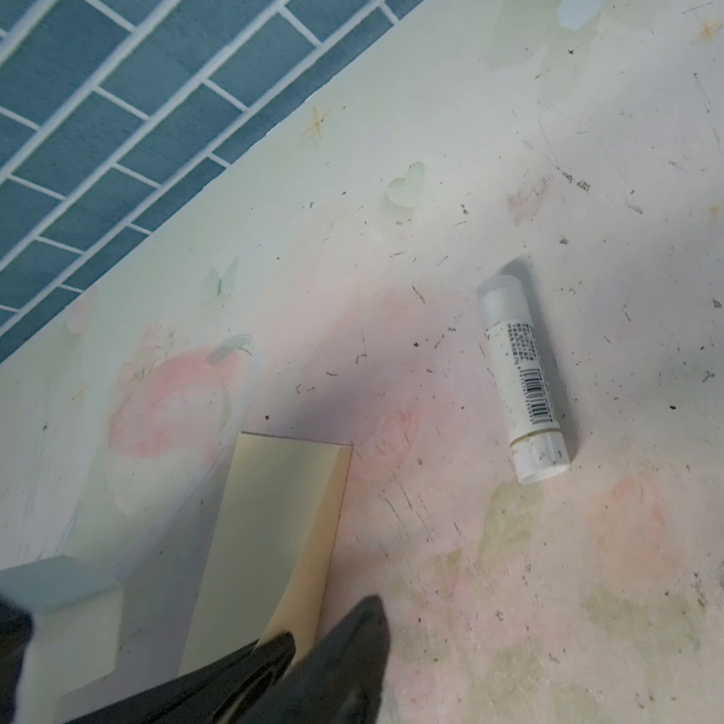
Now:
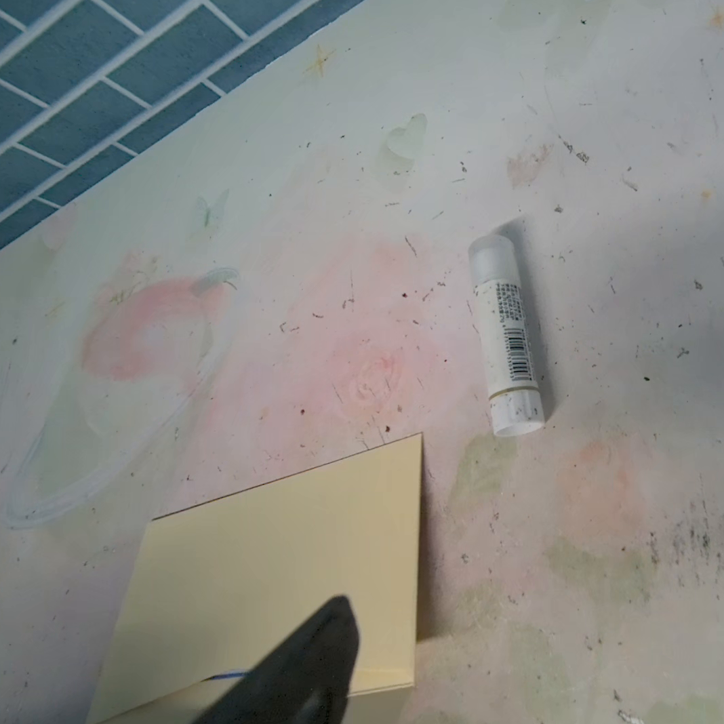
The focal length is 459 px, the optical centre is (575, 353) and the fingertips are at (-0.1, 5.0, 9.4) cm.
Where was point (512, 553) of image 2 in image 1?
[548, 607]
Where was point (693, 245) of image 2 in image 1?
[707, 263]
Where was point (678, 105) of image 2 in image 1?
[675, 122]
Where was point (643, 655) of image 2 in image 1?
[700, 711]
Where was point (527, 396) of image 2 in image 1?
[549, 439]
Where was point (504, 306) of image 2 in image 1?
[517, 347]
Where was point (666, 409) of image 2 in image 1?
[696, 438]
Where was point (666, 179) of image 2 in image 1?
[670, 198]
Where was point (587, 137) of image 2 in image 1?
[586, 165]
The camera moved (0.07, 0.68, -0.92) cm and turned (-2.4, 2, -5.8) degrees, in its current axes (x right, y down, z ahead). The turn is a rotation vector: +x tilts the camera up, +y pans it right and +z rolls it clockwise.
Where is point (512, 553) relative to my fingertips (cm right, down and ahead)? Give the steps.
Same point in image 1: (548, 607)
Lens distortion: small, but non-square pixels can throw off triangulation
Depth by eye: about 22.3 cm
Right of the camera: about -3.1 cm
Down from the camera: about 9.1 cm
From the fingertips = (right, down, depth) - fingertips = (-3.1, 9.1, 22.3) - (-0.1, 5.0, 9.4) = (-3.0, 4.1, 12.9) cm
Is that point where the fingertips would close? no
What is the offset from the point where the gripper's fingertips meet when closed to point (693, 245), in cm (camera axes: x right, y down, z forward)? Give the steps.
Same point in image 1: (707, 263)
Lens distortion: small, but non-square pixels can throw off triangulation
Depth by eye: about 22.9 cm
Right of the camera: about 5.9 cm
Down from the camera: about -5.1 cm
From the fingertips = (right, down, depth) - fingertips = (5.9, -5.1, 22.9) - (-0.1, 5.0, 9.4) = (6.0, -10.1, 13.5) cm
Is that point where the fingertips would close? no
